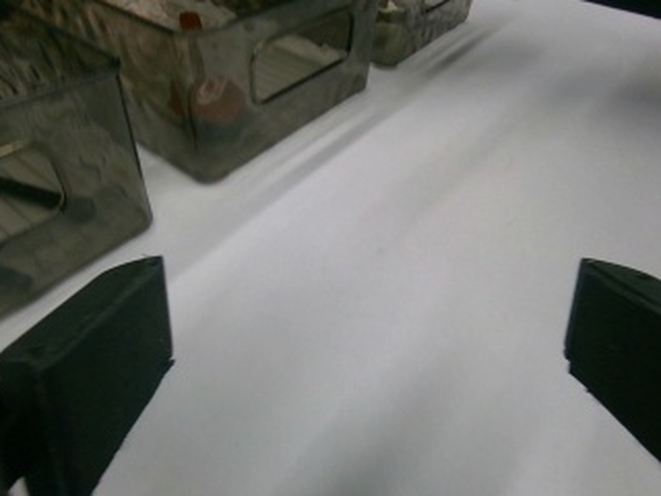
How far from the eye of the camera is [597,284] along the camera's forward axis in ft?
0.272

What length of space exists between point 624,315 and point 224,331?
0.442ft

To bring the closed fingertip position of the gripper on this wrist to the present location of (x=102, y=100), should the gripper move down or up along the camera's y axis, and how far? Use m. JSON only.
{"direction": "up", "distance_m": 0.060}

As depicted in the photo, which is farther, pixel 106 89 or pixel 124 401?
pixel 106 89

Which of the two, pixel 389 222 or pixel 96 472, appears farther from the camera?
pixel 389 222

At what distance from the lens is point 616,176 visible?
266 mm

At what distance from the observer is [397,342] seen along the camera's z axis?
177 mm

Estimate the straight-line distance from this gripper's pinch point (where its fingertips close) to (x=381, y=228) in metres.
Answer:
0.109

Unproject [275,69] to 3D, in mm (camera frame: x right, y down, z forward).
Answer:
(-39, -126, 317)

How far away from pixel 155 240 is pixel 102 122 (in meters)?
0.058

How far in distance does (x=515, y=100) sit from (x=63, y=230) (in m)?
0.294

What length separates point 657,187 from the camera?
0.263 meters

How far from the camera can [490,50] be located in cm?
37.2

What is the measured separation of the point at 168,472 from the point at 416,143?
21.5 cm

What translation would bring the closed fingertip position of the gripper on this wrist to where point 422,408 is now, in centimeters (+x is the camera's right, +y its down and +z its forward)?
(2.4, 4.9, 4.6)

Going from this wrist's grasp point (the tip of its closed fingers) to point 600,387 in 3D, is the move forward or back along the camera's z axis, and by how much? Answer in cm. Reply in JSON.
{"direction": "back", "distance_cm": 3.0}

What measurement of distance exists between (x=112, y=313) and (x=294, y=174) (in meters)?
0.179

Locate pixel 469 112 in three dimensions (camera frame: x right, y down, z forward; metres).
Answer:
(0.094, -0.091, 0.303)

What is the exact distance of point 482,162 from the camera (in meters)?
0.265

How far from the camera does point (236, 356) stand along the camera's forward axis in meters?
0.167

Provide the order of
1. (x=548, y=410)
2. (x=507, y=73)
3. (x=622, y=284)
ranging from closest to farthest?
(x=622, y=284)
(x=548, y=410)
(x=507, y=73)

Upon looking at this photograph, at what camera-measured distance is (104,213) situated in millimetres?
183

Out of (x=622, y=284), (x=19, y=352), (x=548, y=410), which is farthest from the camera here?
(x=548, y=410)

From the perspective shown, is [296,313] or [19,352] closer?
[19,352]

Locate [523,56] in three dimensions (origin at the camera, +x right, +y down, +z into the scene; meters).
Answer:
(0.159, -0.158, 0.369)

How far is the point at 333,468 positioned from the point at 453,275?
100mm

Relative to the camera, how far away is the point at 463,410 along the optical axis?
0.160 m
